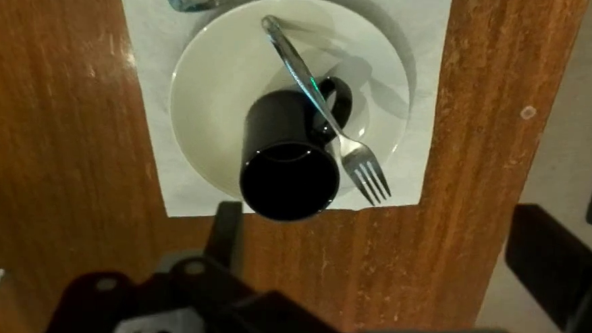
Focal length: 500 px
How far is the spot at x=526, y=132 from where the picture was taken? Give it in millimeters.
Looks like 511 millimeters.
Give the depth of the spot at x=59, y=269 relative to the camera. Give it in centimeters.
Around 59 centimeters.
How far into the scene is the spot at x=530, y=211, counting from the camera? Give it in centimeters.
I'd say 15 centimeters.
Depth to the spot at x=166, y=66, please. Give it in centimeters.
It's about 45 centimeters away.
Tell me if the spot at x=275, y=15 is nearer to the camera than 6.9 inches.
no
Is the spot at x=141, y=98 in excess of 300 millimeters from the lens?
yes
